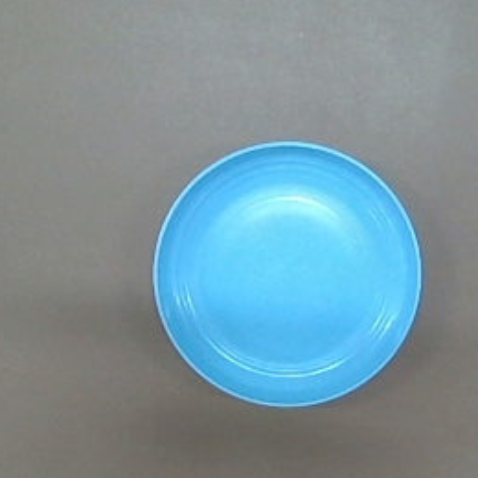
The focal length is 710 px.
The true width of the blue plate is 19.5cm.
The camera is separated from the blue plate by 53.9cm.
